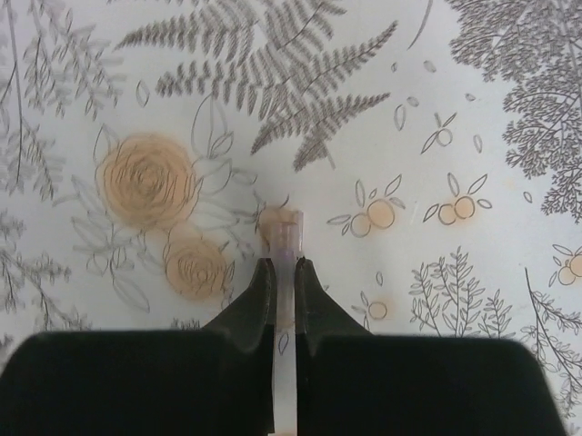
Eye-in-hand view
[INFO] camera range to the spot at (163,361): 32 millimeters.
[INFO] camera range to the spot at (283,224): 152 millimeters.
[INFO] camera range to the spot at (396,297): 158 millimeters.
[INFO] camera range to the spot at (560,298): 161 millimeters.
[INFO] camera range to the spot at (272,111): 146 millimeters.
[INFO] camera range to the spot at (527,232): 156 millimeters.
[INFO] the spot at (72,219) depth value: 149 millimeters.
